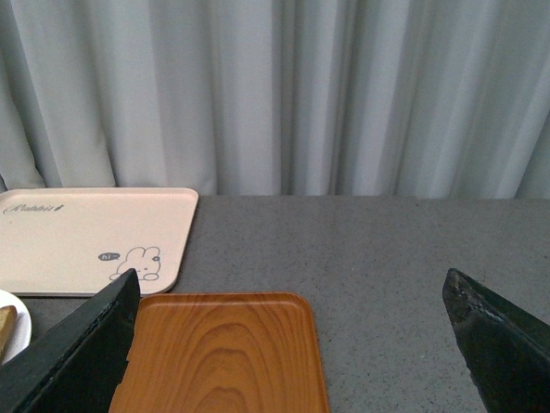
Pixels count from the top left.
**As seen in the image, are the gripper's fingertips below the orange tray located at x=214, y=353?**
no

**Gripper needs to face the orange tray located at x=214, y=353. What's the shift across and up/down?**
left: 5.1 centimeters, down: 28.3 centimeters

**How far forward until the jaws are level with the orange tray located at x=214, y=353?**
18.7 centimeters

